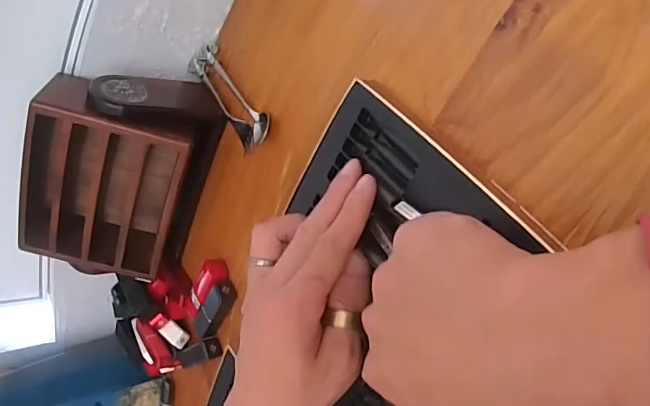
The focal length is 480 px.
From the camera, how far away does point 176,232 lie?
1.735 ft

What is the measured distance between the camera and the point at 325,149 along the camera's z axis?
331 mm

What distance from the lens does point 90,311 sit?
24.42 inches

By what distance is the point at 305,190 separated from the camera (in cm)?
34.7

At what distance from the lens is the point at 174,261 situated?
536 mm

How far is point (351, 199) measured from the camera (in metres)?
0.291

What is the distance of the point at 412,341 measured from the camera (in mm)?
173
